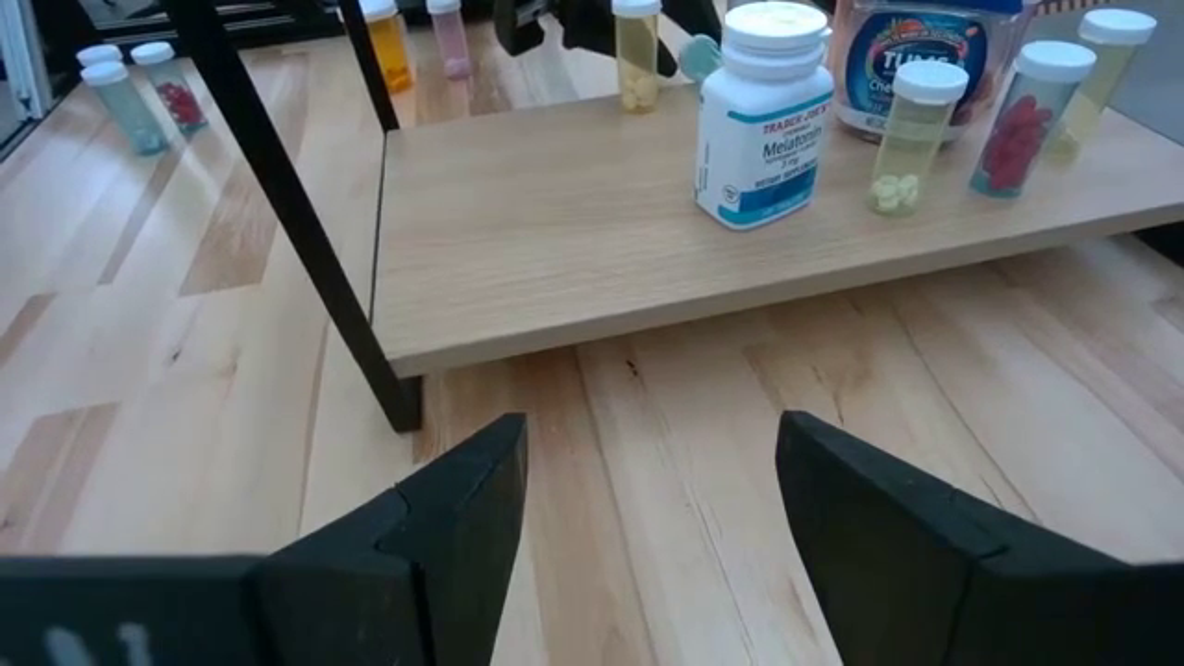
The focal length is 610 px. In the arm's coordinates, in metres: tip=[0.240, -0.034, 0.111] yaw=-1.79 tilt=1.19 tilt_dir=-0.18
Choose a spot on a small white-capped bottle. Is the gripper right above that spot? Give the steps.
Small white-capped bottle: pixel (766, 93)
Going straight down, the gripper lands: below the picture
Error right in the picture ≈ 0.049 m
Error up in the picture ≈ 0.169 m
Picture right, in the arm's axes = (cos(yaw), sin(yaw)) = (cos(-1.79), sin(-1.79)) = (-0.217, -0.976)
Picture up, in the arm's axes = (-sin(yaw), cos(yaw)) = (0.976, -0.217)
Move = error right * picture right + error up * picture up = 0.049 * (-0.217, -0.976) + 0.169 * (0.976, -0.217) = (0.154, -0.084) m
New position = tip + move = (0.240, -0.034) + (0.154, -0.084) = (0.394, -0.118) m
Distance to move = sqrt(0.154^2 + (-0.084)^2) = 0.175 m
Lined up (within 0.02 m)? 0.175 >= 0.02, so no
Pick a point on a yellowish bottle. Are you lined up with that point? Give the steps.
Yellowish bottle: pixel (631, 73)
Going straight down, the gripper lands: below the picture
Error right in the picture ≈ -0.002 m
Error up in the picture ≈ 0.294 m
Picture right, in the arm's axes = (cos(yaw), sin(yaw)) = (cos(-1.79), sin(-1.79)) = (-0.217, -0.976)
Picture up, in the arm's axes = (-sin(yaw), cos(yaw)) = (0.976, -0.217)
Move = error right * picture right + error up * picture up = -0.002 * (-0.217, -0.976) + 0.294 * (0.976, -0.217) = (0.287, -0.062) m
New position = tip + move = (0.240, -0.034) + (0.287, -0.062) = (0.527, -0.096) m
Distance to move = sqrt(0.287^2 + (-0.062)^2) = 0.294 m
Lined up (within 0.02 m)? 0.294 >= 0.02, so no
